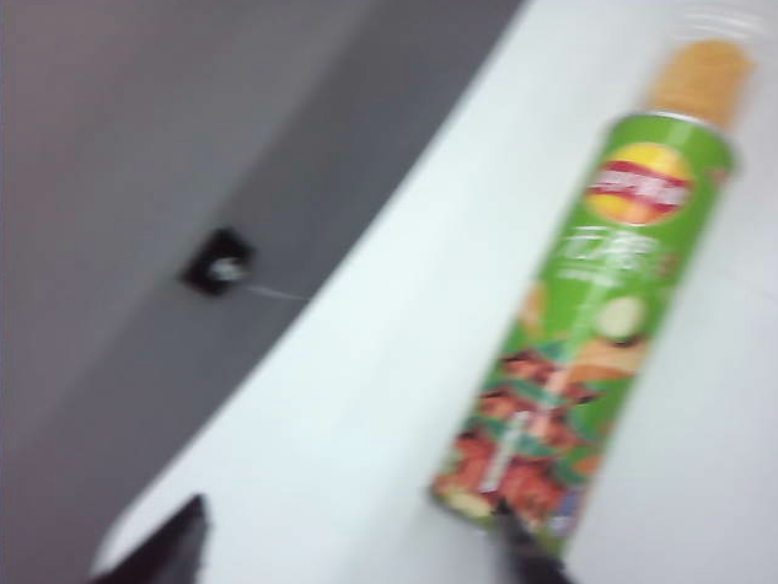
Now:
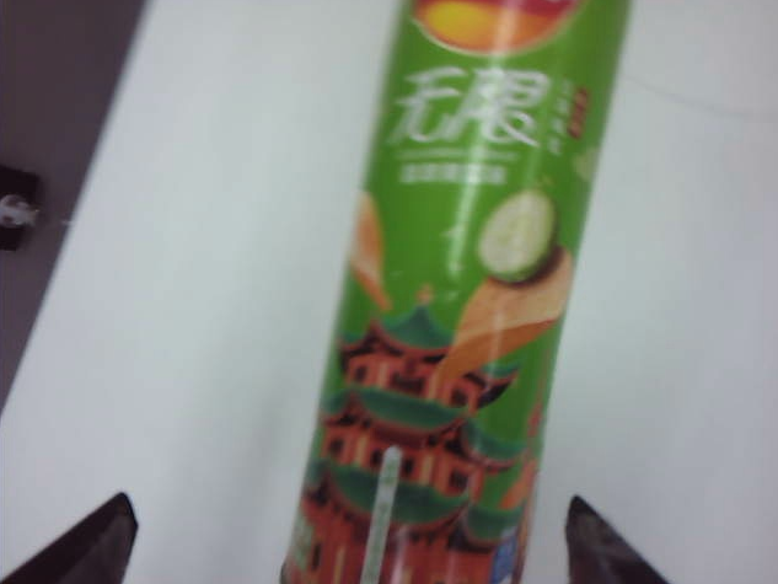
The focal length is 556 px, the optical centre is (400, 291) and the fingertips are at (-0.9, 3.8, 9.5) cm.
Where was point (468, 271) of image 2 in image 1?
[588, 328]
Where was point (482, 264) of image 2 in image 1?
[596, 327]
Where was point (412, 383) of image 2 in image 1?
[541, 380]
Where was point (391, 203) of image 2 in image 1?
[551, 286]
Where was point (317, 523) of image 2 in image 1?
[467, 448]
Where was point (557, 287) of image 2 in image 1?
[637, 353]
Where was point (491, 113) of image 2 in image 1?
[619, 252]
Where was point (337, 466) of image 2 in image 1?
[485, 419]
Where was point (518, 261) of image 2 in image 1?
[618, 331]
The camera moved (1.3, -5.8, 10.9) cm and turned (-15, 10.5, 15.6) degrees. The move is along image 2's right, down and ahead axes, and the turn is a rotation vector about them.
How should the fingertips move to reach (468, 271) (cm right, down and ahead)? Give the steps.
In image 1: (588, 328)
Lens distortion: small
Corrected for the turn = (588, 328) rotated by (15, -10.5, -15.6) degrees = (467, 146)
Disparity in y = 146 - 271 = -125 px
Pixels from centre = 146 - 291 = -145 px
Depth = (focal length * move down - pixels from centre * move ahead) / disparity = (556 * (-5.8) - (-145) * 10.9) / (-125) = (-3224.8 - (-1580.5)) / (-125) = -1644.3 / (-125) = 13.2 cm
Right of the camera = (x - centre x) * depth / focal length = (468 - 400) * 13.2 / 556 = 1.6 cm
Down from the camera = (y - centre y) * depth / focal length = (271 - 291) * 13.2 / 556 = -0.5 cm
Offset = (right, down, depth) - fingertips = (1.6, -0.5, 13.2) - (-0.9, 3.8, 9.5) = (2.5, -4.3, 3.7) cm
Would the fingertips close on that exact spot? no
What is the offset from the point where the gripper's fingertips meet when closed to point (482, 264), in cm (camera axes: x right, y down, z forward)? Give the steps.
In image 1: (596, 327)
Lens distortion: small
Corrected for the turn = (596, 327) rotated by (15, -10.5, -15.6) degrees = (474, 143)
Disparity in y = 143 - 264 = -121 px
Pixels from centre = 143 - 291 = -148 px
Depth = (focal length * move down - pixels from centre * move ahead) / disparity = (556 * (-5.8) - (-148) * 10.9) / (-121) = (-3224.8 - (-1613.2)) / (-121) = -1611.6 / (-121) = 13.3 cm
Right of the camera = (x - centre x) * depth / focal length = (482 - 400) * 13.3 / 556 = 2.0 cm
Down from the camera = (y - centre y) * depth / focal length = (264 - 291) * 13.3 / 556 = -0.6 cm
Offset = (right, down, depth) - fingertips = (2.0, -0.6, 13.3) - (-0.9, 3.8, 9.5) = (2.9, -4.4, 3.8) cm
Would the fingertips close on that exact spot? no
